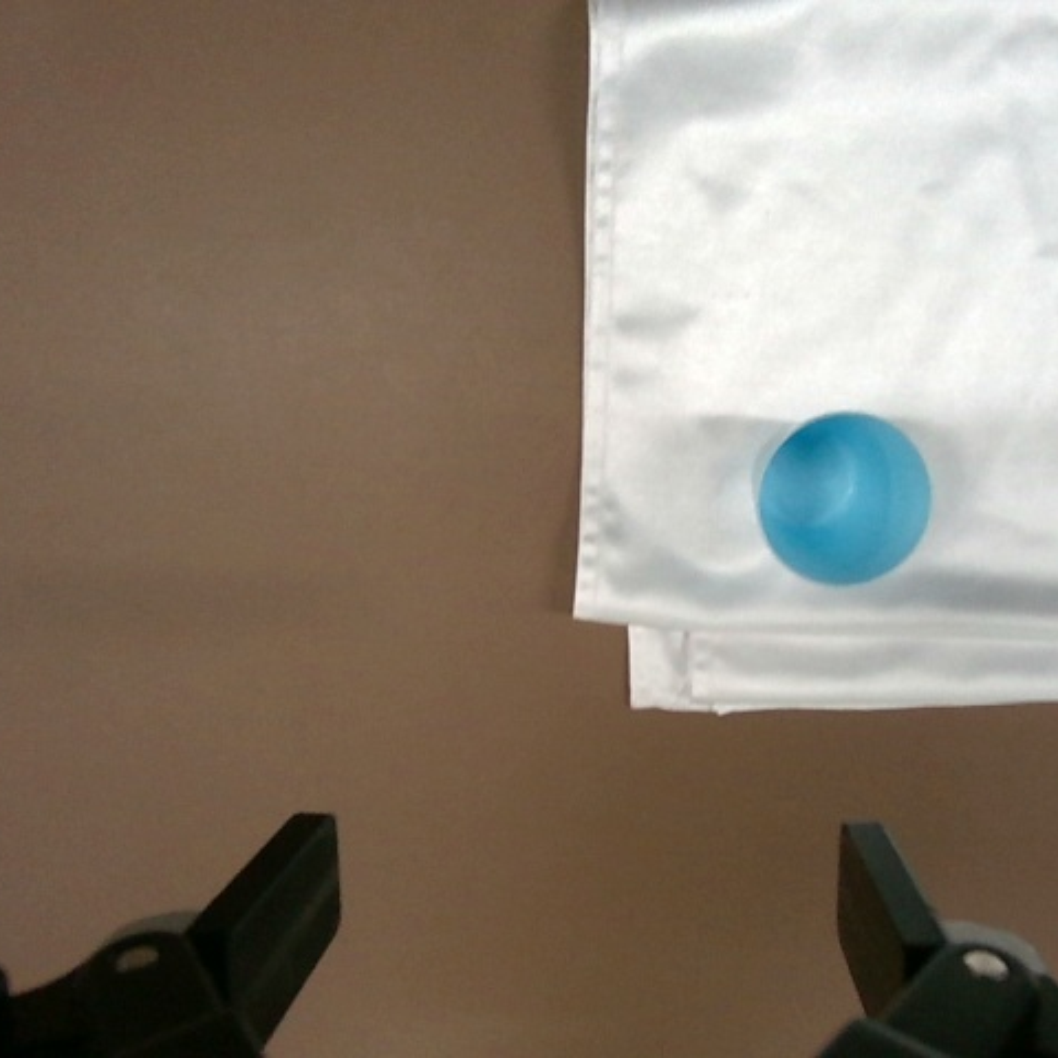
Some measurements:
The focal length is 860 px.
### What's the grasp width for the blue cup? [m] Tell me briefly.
Just about 0.080 metres.

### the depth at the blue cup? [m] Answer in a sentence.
I'd say 0.411 metres.

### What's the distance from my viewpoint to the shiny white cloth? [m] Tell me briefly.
Around 0.424 metres.

